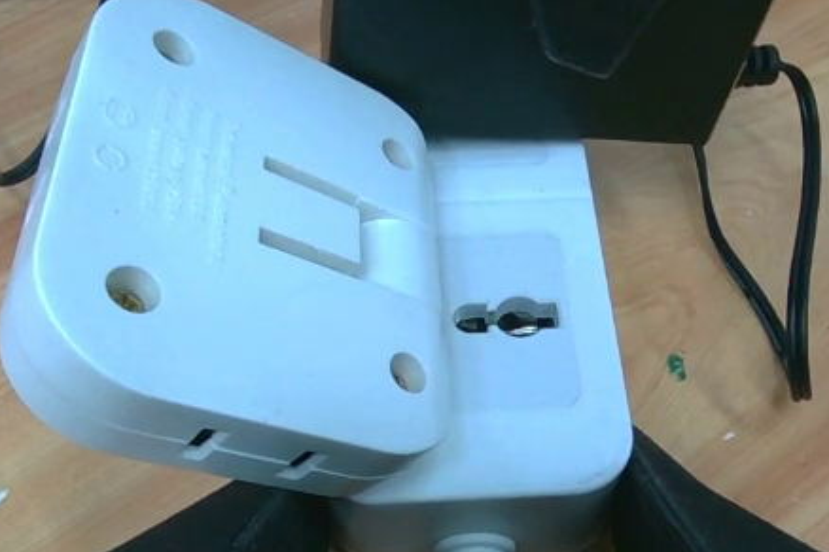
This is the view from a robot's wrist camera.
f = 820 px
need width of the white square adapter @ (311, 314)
That'd be about 0.084 m.

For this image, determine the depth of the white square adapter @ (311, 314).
Maybe 0.102 m.

